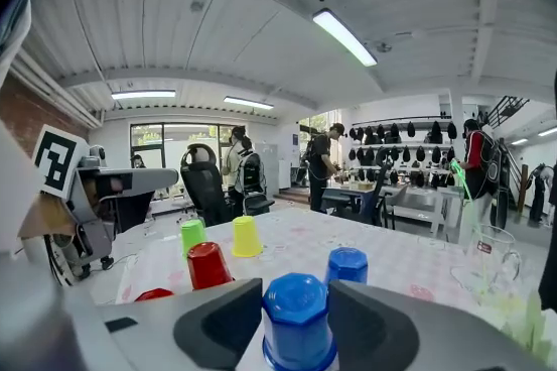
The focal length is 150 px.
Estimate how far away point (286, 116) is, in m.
4.74
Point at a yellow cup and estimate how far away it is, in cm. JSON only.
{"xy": [247, 244], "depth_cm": 31.2}
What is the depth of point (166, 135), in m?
3.26
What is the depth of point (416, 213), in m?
2.54
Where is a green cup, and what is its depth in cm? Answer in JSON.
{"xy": [193, 232], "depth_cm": 29.0}
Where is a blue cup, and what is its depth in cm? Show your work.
Position in the image: (347, 262)
Edge pixels: (328, 266), (367, 266)
Size in the image = 367 - 328 = 39 px
True size ≈ 4.4 cm
Distance = focal length × true size / size in the image = 150 × 4.4 / 39 = 16.9 cm
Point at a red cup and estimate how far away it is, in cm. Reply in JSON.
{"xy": [206, 265], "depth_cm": 17.8}
